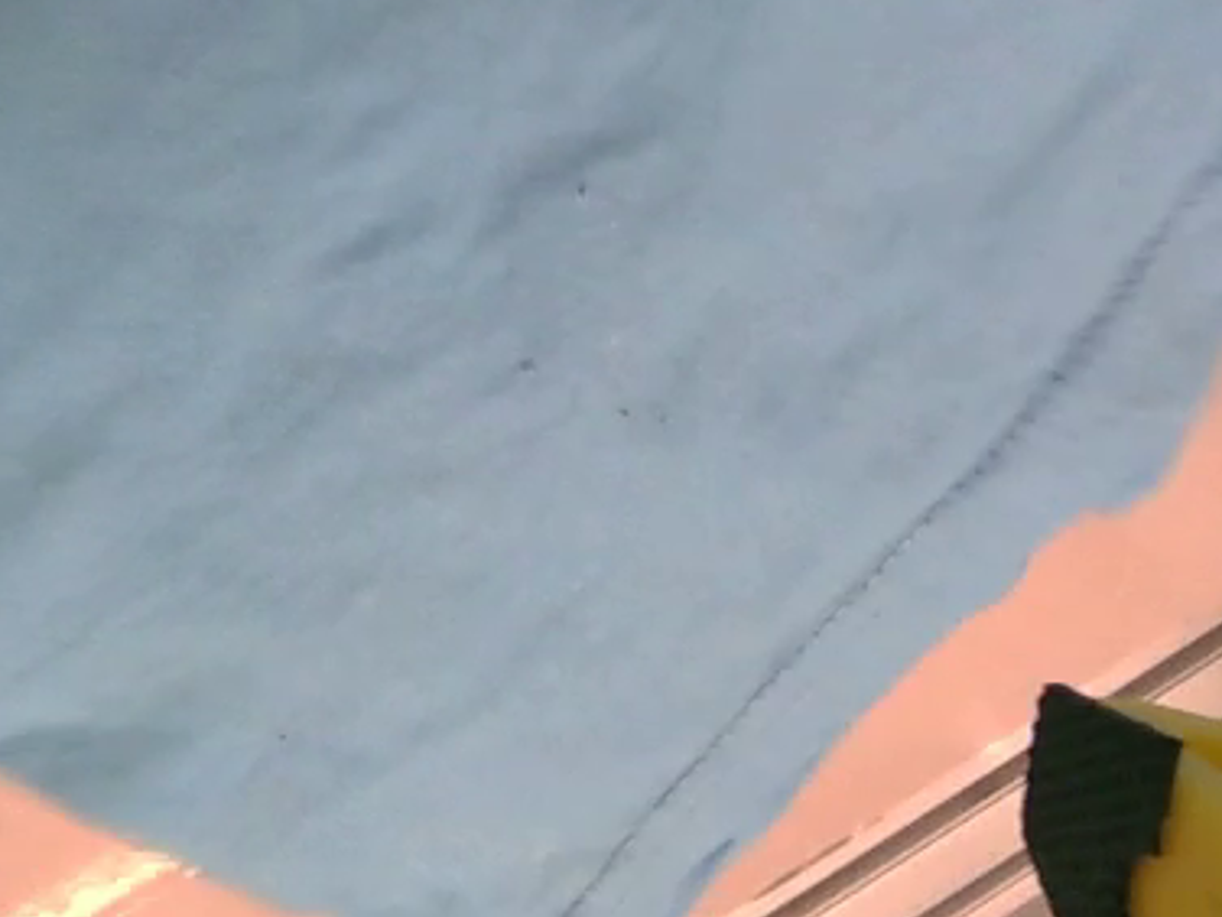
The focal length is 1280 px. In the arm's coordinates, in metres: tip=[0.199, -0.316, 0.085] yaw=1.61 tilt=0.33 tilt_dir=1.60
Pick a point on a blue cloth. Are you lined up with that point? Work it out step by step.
Blue cloth: at (342, 170)
Where the gripper would land: (279, 333)
Offset right in the image ≈ 0.009 m
Offset up in the image ≈ 0.021 m
Image right, in the arm's axes = (cos(yaw), sin(yaw)) = (cos(1.61), sin(1.61)) = (-0.039, 0.999)
Image up, in the arm's axes = (-sin(yaw), cos(yaw)) = (-0.999, -0.039)
Move = offset right × image right + offset up × image up = 0.009 × (-0.039, 0.999) + 0.021 × (-0.999, -0.039) = (-0.021, 0.008) m
New position = tip + move = (0.199, -0.316) + (-0.021, 0.008) = (0.178, -0.308) m
Length of the move = √((-0.021)² + 0.008²) = 0.022 m
Lined up (within 0.02 m)? 0.022 ≥ 0.02, so no
